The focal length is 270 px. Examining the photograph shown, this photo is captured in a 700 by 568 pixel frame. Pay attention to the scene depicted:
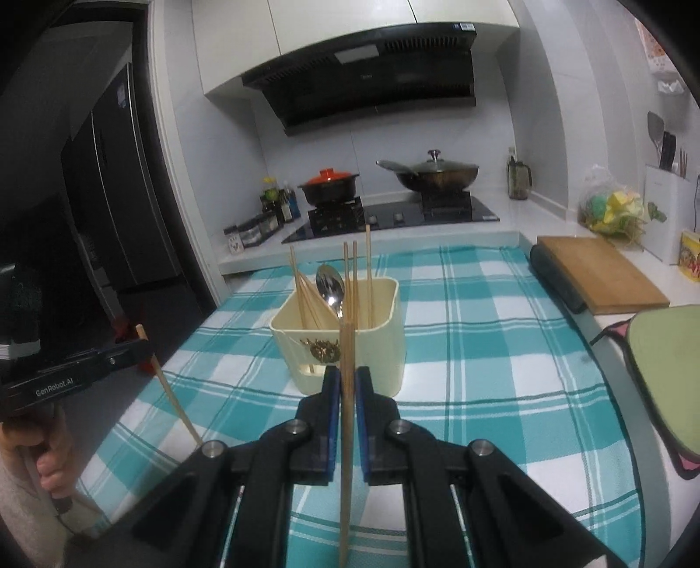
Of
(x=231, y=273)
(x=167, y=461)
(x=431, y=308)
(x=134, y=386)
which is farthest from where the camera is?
(x=134, y=386)

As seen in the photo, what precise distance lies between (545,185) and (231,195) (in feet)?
4.158

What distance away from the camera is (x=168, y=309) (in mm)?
1089

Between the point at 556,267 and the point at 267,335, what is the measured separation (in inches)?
24.23

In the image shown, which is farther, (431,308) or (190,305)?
(190,305)

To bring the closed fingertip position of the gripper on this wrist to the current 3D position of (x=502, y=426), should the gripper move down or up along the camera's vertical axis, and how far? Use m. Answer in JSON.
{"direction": "down", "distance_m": 0.114}

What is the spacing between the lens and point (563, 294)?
1.237 feet

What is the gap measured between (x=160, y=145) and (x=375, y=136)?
3.010ft

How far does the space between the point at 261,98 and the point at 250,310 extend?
116.8 centimetres

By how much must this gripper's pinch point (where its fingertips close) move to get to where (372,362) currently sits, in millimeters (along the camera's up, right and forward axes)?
(-35, 30, 183)

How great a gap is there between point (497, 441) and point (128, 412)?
0.654m

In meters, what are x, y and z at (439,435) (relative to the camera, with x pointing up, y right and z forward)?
(-0.160, 0.113, 0.280)

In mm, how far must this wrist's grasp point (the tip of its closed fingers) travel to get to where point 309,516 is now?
219

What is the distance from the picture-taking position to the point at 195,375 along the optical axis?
0.475 metres

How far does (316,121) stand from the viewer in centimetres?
102.9

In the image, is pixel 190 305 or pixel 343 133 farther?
pixel 343 133

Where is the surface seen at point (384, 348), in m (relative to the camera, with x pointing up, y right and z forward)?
(-0.053, 0.044, 0.305)

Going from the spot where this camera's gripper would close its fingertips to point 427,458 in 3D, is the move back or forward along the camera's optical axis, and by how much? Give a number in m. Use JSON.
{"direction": "back", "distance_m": 0.066}

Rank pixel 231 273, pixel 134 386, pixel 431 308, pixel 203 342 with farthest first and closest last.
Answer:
pixel 134 386 > pixel 231 273 > pixel 203 342 > pixel 431 308

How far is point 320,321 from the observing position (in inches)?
16.26

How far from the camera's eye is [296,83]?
2.697ft

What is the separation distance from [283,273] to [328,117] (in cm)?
77.3

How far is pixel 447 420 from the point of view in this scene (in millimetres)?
295

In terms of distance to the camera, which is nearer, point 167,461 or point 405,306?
point 167,461

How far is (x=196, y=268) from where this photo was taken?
888mm

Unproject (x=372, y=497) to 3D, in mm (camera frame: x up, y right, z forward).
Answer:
(-209, 28, 231)

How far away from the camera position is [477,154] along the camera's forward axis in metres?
0.994
